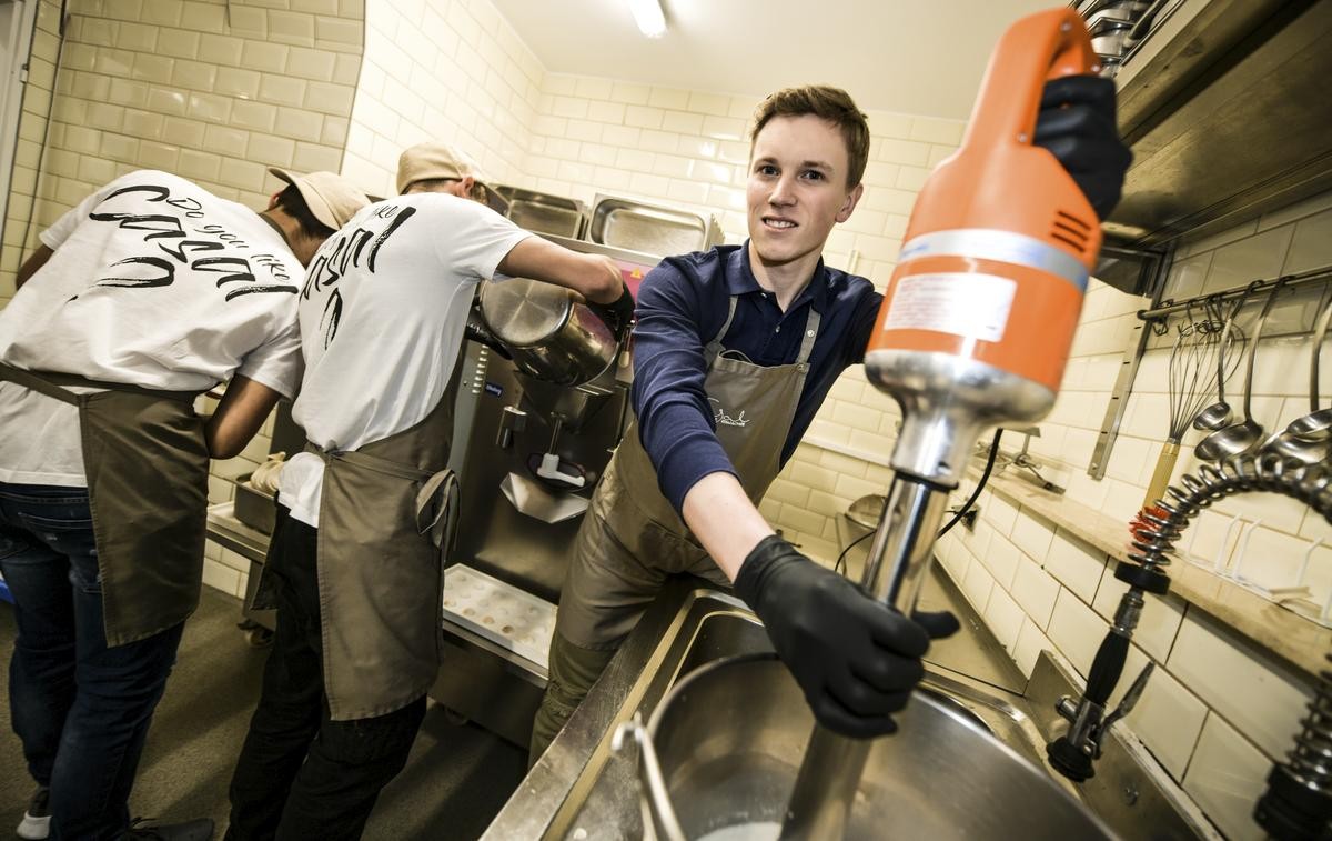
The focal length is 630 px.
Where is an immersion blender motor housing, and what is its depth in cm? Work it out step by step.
Pixel: (988, 268)
Edges: (937, 484), (1057, 12)
Size in the image = √((1057 − 937)² + (484 − 12)²) = 487 px
Physical size ≈ 38.6 cm
Depth = focal length × physical size / size in the image = 630 × 38.6 / 487 = 49.9 cm
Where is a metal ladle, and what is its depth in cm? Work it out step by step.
Pixel: (1247, 426)
Edges: (1219, 460), (1281, 278)
Size in the image = √((1281 − 1219)² + (460 − 278)²) = 192 px
Physical size ≈ 28.6 cm
Depth = focal length × physical size / size in the image = 630 × 28.6 / 192 = 93.8 cm
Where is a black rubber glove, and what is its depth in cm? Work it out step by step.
Pixel: (837, 639)
Edges: (748, 556), (906, 700)
Size in the image = √((906 − 748)² + (700 − 556)²) = 214 px
Physical size ≈ 18.4 cm
Depth = focal length × physical size / size in the image = 630 × 18.4 / 214 = 54.2 cm
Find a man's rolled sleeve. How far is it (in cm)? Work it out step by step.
Pixel: (677, 379)
Edges: (672, 259), (679, 507)
Size in the image = √((679 − 672)² + (507 − 259)²) = 248 px
Physical size ≈ 34.8 cm
Depth = focal length × physical size / size in the image = 630 × 34.8 / 248 = 88.4 cm
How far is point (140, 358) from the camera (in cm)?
123.3
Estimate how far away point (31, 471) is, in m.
1.211
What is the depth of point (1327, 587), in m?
0.777
